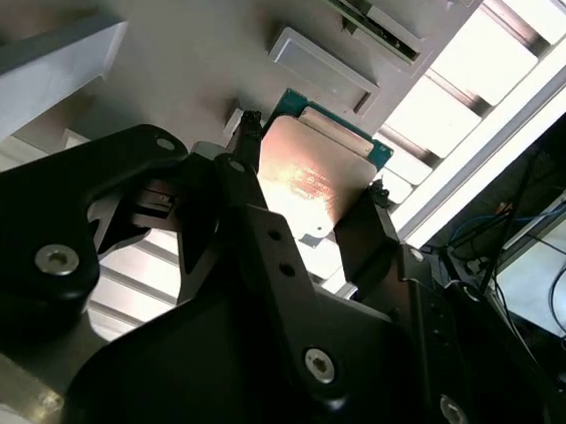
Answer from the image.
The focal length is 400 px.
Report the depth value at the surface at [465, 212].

1305 millimeters

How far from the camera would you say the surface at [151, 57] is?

202 millimeters

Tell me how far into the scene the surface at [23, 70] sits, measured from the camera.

123 millimeters

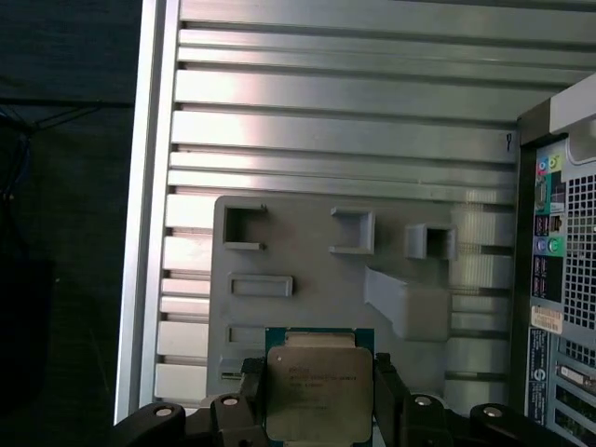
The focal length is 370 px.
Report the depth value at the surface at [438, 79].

352 millimeters

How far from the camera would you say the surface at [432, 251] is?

331 millimeters

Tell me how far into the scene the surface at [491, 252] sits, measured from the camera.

347 millimeters

